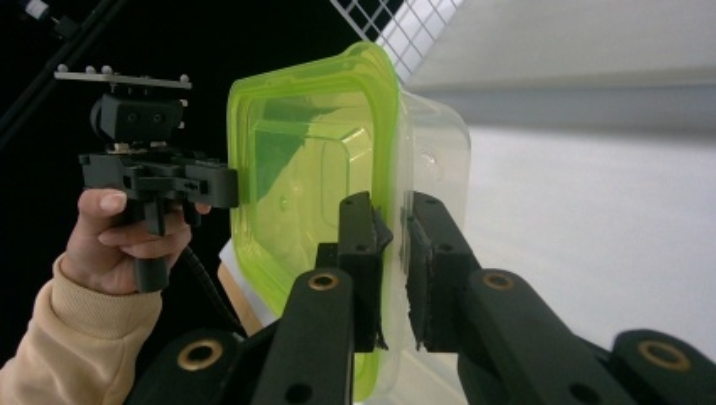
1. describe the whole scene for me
Black gripper jaws reach up from the bottom of the view and pinch a translucent plastic tub with a yellow-green lid. On the left, someone in a cream sleeve holds a black handheld device up to the lid. The background is dark on the left and pale on the right, with a bit of white wire grid at the top.
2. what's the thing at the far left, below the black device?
It's a person's hand and forearm in a cream-coloured sleeve.
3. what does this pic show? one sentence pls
A black gripper is holding the edge of a clear plastic container with a green lid, while a hand holds another black device on the left.
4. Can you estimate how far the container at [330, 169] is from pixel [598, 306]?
15.1 cm.
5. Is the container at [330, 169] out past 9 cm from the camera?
Yes.
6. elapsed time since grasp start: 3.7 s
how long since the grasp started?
3.7 s
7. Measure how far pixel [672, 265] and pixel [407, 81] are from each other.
31.3 cm.
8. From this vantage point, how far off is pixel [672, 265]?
17.2 cm.
